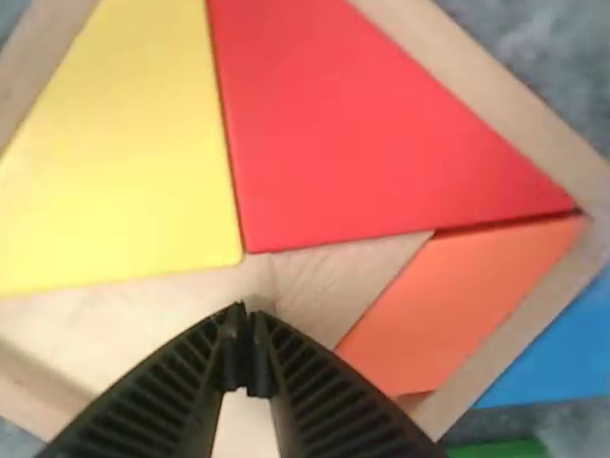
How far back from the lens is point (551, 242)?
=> Roughly 120 millimeters.
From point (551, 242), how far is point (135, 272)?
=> I'd say 89 millimeters.
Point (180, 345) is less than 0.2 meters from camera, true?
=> Yes.
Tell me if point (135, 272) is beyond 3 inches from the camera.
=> Yes.
